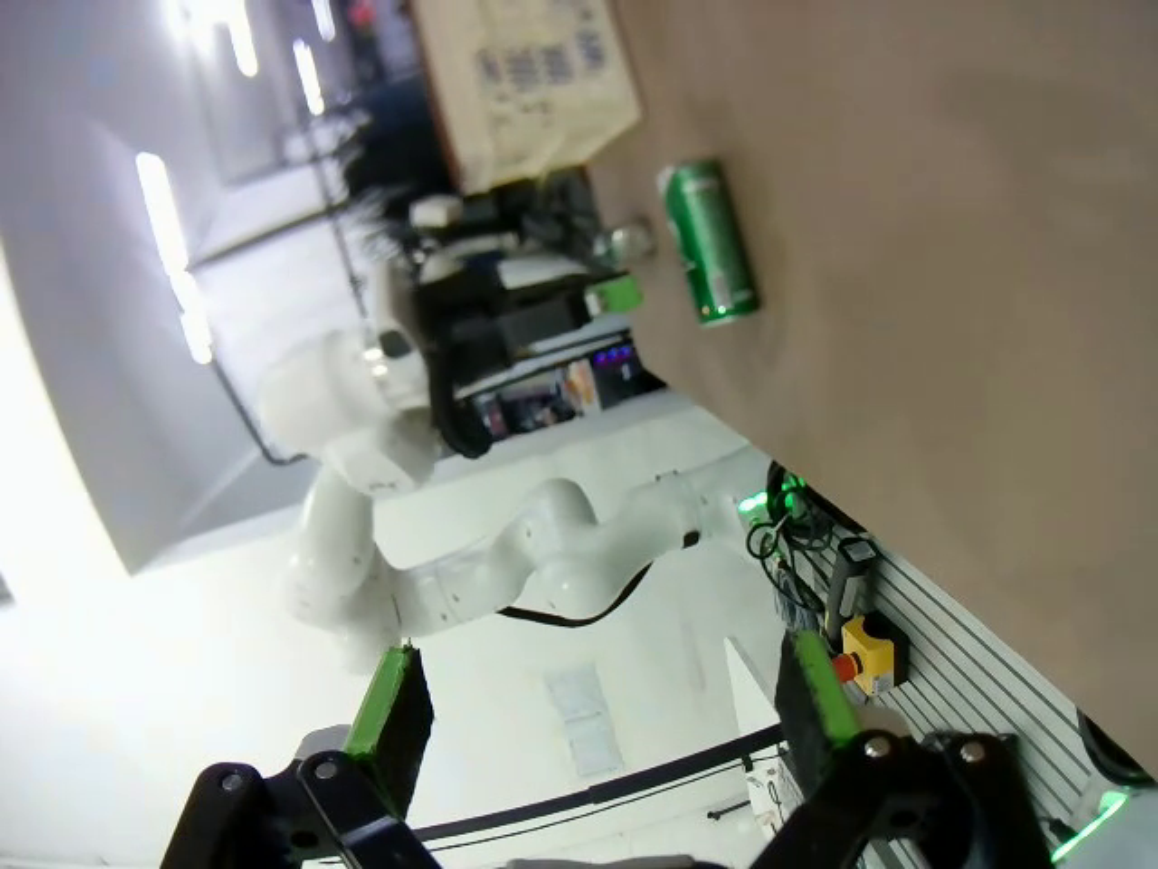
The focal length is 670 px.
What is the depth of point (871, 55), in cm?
26.5
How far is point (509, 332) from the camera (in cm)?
51.4
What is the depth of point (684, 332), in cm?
78.5
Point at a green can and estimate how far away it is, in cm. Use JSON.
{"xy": [701, 218], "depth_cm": 50.5}
